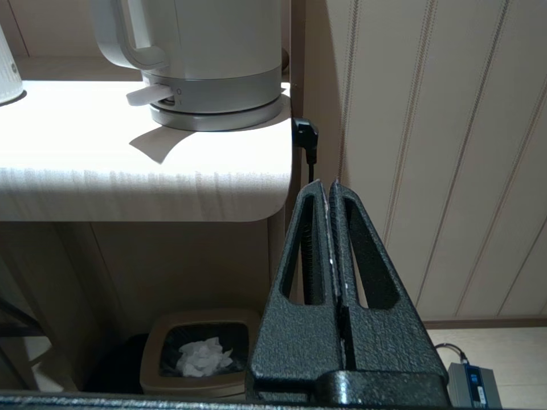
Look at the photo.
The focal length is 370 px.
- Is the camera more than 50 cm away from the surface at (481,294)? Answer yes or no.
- yes
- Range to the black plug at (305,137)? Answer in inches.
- 18.5 in
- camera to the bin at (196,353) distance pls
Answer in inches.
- 32.4 in
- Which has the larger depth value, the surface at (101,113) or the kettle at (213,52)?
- the surface at (101,113)
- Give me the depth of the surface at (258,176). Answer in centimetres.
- 34.5 cm
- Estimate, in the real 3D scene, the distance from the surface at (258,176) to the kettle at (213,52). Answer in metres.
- 0.119 m
